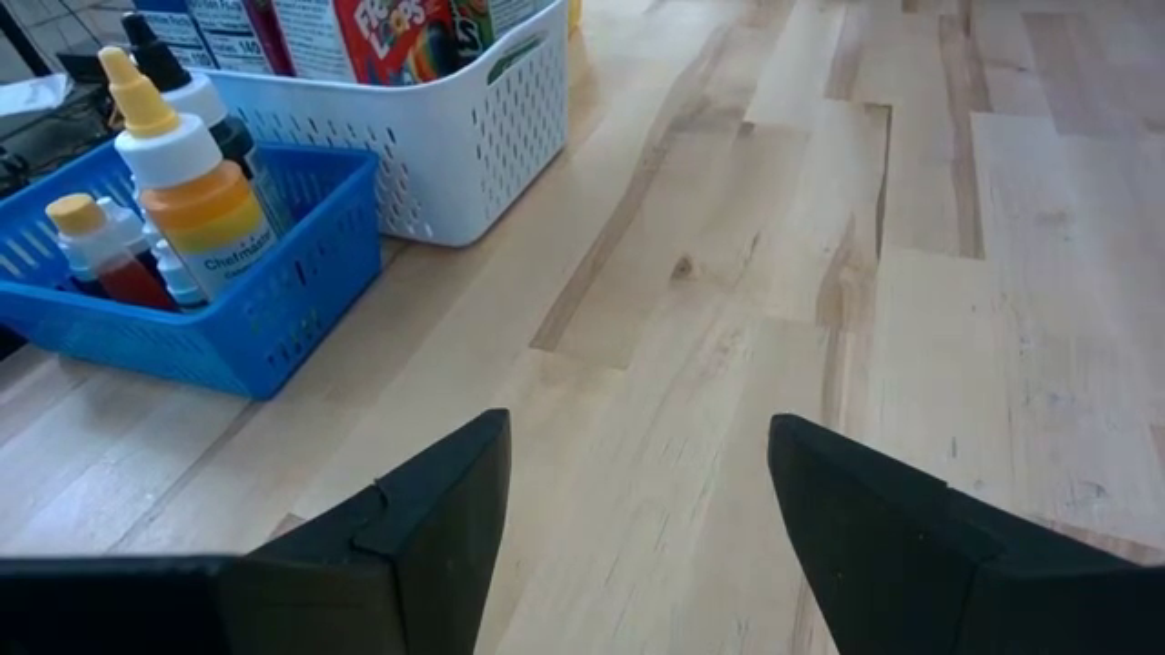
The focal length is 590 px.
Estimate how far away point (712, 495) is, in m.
0.19
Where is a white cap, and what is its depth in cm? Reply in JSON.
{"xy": [172, 157], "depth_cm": 19.3}
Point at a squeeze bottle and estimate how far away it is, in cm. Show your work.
Location: (195, 199)
Opposite edges: (139, 188), (210, 135)
Size in the image = sqrt((210 - 139)**2 + (188 - 135)**2) = 89 px
Actual size ~ 3.1 cm
Depth = focal length * actual size / size in the image = 590 * 3.1 / 89 = 20.6 cm
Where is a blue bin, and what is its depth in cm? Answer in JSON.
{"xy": [232, 348], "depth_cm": 20.6}
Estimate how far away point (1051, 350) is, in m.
0.22
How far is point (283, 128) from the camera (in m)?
0.27
